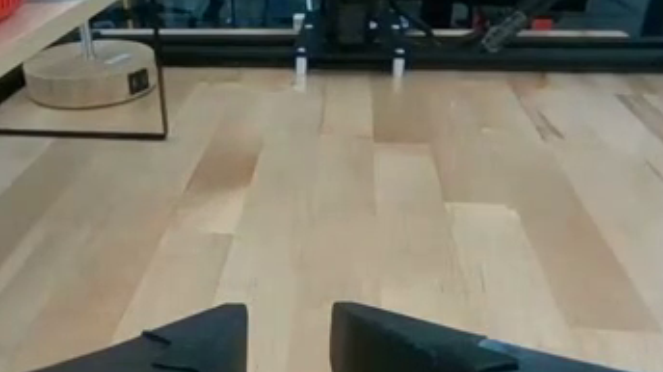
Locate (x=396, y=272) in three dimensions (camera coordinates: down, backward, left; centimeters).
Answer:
(5.9, -42.9, -4.2)

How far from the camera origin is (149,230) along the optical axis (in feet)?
1.50

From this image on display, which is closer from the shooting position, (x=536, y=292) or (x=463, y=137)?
(x=536, y=292)

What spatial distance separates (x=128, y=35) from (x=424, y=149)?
1.459ft

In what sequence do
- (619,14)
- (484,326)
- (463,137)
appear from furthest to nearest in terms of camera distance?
(619,14), (463,137), (484,326)

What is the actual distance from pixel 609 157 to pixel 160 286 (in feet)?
1.42

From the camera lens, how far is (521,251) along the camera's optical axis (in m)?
0.46

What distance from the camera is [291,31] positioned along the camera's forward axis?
82.7cm

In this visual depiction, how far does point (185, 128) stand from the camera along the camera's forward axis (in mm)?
652

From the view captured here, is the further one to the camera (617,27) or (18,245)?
(617,27)

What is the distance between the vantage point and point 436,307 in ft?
1.30

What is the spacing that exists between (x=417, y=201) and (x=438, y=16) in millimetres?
683

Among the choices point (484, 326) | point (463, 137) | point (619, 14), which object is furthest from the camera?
point (619, 14)

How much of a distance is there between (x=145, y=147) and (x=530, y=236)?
1.163ft

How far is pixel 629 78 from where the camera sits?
85.4cm

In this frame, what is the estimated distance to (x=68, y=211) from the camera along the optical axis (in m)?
0.48

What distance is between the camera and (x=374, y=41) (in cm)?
78.8

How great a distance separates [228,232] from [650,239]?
11.94 inches

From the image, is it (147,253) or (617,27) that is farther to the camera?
(617,27)

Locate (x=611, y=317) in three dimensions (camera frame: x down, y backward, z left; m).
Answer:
(0.079, -0.398, -0.165)

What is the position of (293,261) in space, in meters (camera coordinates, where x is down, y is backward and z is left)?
(0.053, -0.433, 0.027)

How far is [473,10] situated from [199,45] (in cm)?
50.3

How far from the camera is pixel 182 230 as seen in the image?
461 mm
